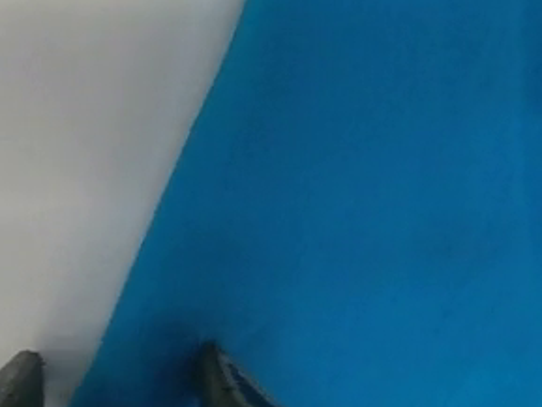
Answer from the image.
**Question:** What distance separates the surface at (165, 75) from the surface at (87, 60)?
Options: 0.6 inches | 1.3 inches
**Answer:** 0.6 inches

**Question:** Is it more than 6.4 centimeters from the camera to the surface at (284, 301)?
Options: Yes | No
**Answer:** Yes

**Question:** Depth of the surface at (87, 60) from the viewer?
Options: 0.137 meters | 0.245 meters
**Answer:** 0.137 meters

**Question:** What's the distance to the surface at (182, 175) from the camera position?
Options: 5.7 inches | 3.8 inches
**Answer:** 5.7 inches

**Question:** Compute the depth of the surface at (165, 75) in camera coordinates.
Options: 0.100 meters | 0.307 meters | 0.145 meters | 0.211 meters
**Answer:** 0.145 meters

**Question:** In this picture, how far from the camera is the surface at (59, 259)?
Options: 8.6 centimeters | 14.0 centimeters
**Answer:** 14.0 centimeters

